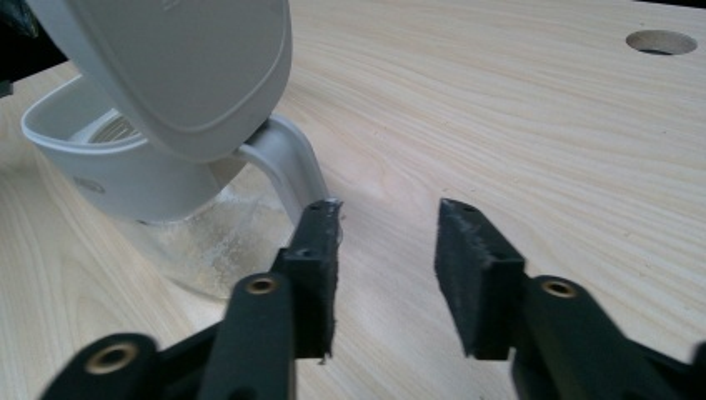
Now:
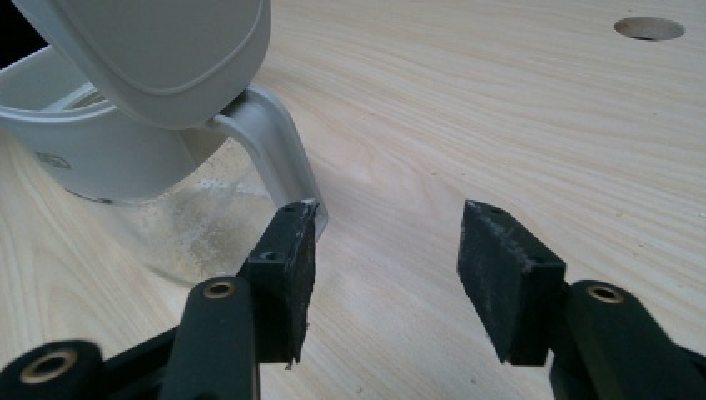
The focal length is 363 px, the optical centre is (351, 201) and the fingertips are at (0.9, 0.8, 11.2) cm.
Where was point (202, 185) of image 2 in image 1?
[224, 207]
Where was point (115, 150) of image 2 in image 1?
[147, 178]
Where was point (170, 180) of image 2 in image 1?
[196, 203]
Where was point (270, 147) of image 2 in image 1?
[290, 172]
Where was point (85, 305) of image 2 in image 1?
[111, 314]
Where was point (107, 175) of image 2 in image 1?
[139, 200]
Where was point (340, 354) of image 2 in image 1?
[354, 367]
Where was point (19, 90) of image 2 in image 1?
[52, 119]
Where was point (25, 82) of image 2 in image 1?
[58, 111]
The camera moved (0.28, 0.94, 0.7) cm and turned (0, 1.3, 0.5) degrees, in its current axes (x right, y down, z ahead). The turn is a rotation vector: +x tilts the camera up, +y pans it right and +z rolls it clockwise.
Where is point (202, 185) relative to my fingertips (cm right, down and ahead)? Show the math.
In image 1: (224, 207)
Lens distortion: small
With the camera's turn undone = (224, 207) rotated by (0, -1.3, -0.5) degrees = (215, 208)
Shift in y = 208 - 185 = 23 px
Pixels from centre = 208 - 201 = 7 px
Depth = (focal length * move down - pixels from centre * move ahead) / shift = (363 * 0.94 - 7 * 0.7) / 23 = (341.22 - 4.9) / 23 = 336.32 / 23 = 14.6 cm
Right of the camera = (x - centre x) * depth / focal length = (202 - 351) * 14.6 / 363 = -6.0 cm
Down from the camera = (y - centre y) * depth / focal length = (185 - 201) * 14.6 / 363 = -0.6 cm
From the fingertips = (right, down, depth) - fingertips = (-6.0, -0.6, 14.6) - (0.9, 0.8, 11.2) = (-6.9, -1.4, 3.4) cm
Between the fingers? no
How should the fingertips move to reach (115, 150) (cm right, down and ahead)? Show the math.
In image 1: (147, 178)
Lens distortion: small
With the camera's turn undone = (147, 178) rotated by (0, -1.3, -0.5) degrees = (136, 180)
Shift in y = 180 - 150 = 30 px
Pixels from centre = 180 - 201 = -21 px
Depth = (focal length * move down - pixels from centre * move ahead) / shift = (363 * 0.94 - (-21) * 0.7) / 30 = (341.22 - (-14.7)) / 30 = 355.92 / 30 = 11.9 cm
Right of the camera = (x - centre x) * depth / focal length = (115 - 351) * 11.9 / 363 = -7.7 cm
Down from the camera = (y - centre y) * depth / focal length = (150 - 201) * 11.9 / 363 = -1.7 cm
From the fingertips = (right, down, depth) - fingertips = (-7.7, -1.7, 11.9) - (0.9, 0.8, 11.2) = (-8.6, -2.5, 0.7) cm
Between the fingers? no
